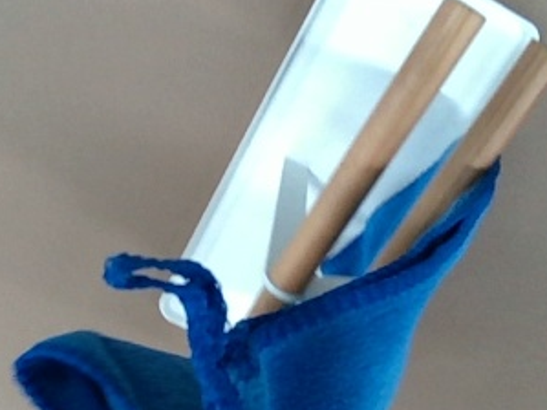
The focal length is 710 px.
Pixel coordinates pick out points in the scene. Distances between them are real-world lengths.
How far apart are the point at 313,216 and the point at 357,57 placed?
0.427 ft

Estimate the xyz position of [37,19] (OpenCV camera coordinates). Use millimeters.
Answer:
(-120, -94, 370)

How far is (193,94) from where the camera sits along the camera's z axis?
380 millimetres

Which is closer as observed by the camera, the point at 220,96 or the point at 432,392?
the point at 220,96

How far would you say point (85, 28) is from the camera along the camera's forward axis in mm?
371

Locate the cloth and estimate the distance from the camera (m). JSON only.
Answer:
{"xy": [300, 396], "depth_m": 0.178}

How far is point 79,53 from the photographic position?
376mm

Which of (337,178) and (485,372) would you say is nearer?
(337,178)

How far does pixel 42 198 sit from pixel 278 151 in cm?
13.9

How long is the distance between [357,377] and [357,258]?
0.146 metres

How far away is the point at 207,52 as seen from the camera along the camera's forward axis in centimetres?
37.1

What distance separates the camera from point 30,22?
0.371 metres

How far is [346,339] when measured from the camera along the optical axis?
18.3cm

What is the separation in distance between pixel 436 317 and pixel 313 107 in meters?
0.151

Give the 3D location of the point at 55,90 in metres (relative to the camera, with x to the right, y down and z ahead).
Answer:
(-0.116, -0.060, 0.384)

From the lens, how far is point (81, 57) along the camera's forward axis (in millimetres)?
377

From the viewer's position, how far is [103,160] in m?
0.398
